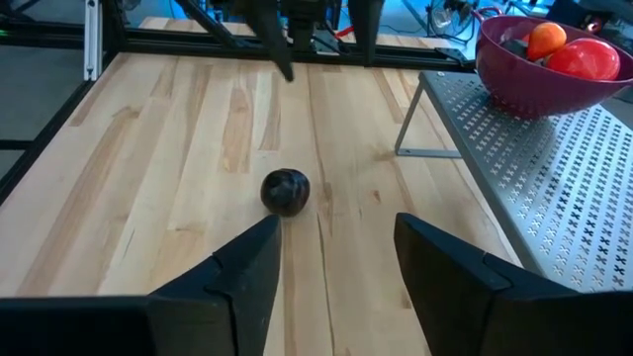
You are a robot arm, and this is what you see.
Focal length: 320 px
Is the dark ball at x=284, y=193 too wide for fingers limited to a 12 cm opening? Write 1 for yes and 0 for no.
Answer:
0
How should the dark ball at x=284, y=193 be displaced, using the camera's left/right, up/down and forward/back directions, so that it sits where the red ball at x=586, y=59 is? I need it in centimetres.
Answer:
27.9 cm right / 12.4 cm up / 7.5 cm back
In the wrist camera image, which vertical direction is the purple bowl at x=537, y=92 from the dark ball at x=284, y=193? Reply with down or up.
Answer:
up
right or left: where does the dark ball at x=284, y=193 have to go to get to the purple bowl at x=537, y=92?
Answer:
right
